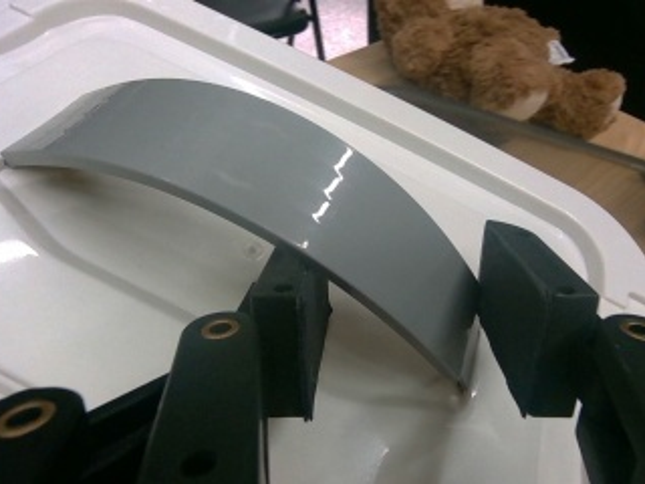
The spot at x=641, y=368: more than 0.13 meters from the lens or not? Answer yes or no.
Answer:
No
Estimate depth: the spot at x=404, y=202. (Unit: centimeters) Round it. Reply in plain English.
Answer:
In this image, the depth of the spot at x=404, y=202 is roughly 10 centimeters.
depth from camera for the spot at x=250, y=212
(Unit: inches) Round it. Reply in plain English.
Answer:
The spot at x=250, y=212 appears at a camera distance of 3 inches.
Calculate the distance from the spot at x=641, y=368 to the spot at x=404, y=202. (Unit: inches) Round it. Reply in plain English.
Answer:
Straight-line distance, the spot at x=641, y=368 to the spot at x=404, y=202: 2 inches.
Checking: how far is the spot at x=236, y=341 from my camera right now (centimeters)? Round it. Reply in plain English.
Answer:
Seen from the camera, the spot at x=236, y=341 lies at a depth of 7 centimeters.
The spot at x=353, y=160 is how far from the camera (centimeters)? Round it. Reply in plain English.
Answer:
The spot at x=353, y=160 appears at a camera distance of 10 centimeters.
